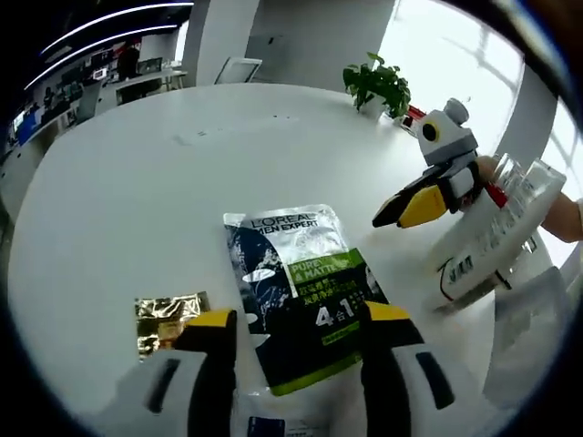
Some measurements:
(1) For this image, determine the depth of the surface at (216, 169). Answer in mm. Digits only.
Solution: 226
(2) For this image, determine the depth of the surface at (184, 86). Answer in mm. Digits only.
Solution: 1903
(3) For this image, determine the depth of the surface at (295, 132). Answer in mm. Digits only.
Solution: 369
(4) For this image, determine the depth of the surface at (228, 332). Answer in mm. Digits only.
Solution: 80
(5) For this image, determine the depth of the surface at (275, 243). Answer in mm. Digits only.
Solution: 169
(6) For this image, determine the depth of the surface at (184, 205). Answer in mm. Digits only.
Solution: 174
